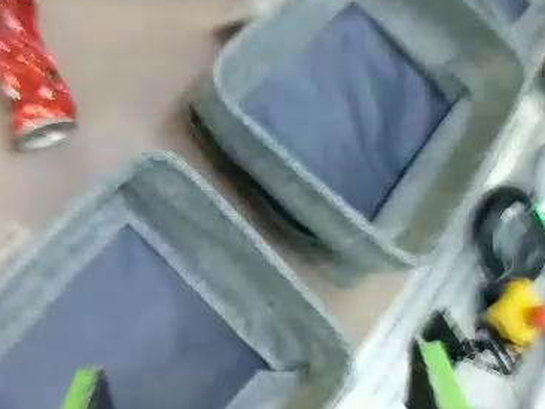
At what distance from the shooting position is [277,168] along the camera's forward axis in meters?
0.389

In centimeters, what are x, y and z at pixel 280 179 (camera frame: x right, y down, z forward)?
(0.6, -1.9, 39.7)

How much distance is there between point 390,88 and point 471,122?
3.64 inches

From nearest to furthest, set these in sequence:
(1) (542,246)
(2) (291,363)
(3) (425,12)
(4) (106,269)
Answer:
1. (4) (106,269)
2. (2) (291,363)
3. (3) (425,12)
4. (1) (542,246)

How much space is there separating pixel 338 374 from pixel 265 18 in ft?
0.924

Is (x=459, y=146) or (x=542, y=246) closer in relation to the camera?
(x=459, y=146)

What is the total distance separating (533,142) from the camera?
0.878 m

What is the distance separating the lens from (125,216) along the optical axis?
1.315 ft

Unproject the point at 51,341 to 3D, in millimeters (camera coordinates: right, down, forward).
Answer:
(-160, 99, 361)

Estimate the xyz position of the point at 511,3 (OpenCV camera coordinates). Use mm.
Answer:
(357, -300, 713)

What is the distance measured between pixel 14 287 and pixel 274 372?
21.5 cm

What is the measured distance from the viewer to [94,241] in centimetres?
38.8

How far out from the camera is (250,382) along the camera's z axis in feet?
1.381

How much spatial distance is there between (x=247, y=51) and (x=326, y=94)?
12.1 cm

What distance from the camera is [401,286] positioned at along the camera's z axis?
1.675 feet

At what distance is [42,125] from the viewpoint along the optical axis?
1.159ft

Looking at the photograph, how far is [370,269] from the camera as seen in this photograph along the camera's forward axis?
1.390ft

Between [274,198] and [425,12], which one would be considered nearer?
[274,198]

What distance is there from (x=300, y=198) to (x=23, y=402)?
25.4cm

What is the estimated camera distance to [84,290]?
1.244 feet

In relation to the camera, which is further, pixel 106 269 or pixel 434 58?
pixel 434 58

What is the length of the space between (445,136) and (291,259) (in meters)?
0.221

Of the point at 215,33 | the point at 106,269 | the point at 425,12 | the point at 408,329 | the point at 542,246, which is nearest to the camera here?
the point at 106,269
